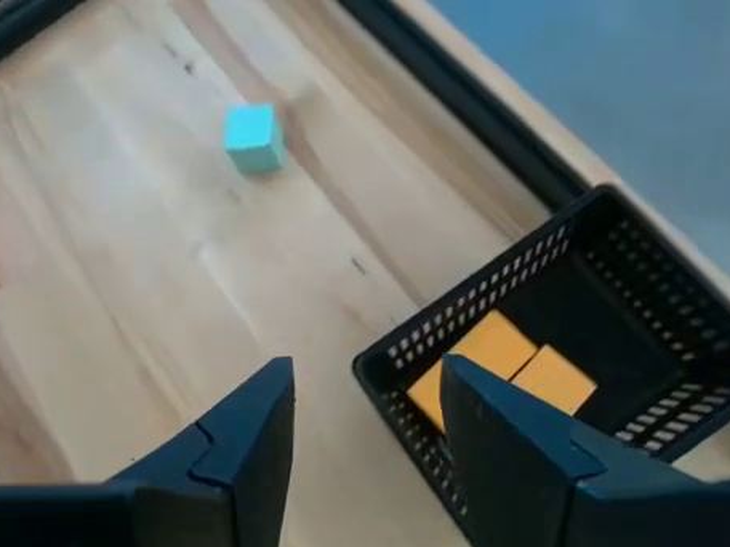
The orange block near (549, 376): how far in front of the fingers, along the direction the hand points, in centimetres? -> Approx. 12.4 cm.
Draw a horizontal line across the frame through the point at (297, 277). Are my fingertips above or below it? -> In the frame, the fingertips are below the point at (297, 277).
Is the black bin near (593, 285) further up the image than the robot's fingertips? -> Yes.
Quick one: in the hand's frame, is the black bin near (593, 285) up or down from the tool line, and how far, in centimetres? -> For the arm to point straight at the black bin near (593, 285), its up/down shift in the tool frame is 4.4 cm down.
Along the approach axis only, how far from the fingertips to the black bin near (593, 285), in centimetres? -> Looks like 17.7 cm.
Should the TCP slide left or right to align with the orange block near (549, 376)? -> That's right.
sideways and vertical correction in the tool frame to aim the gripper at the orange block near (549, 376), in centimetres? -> The gripper should go 9.8 cm to the right and 7.1 cm down.
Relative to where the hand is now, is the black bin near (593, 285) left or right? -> Right, judging by the image.
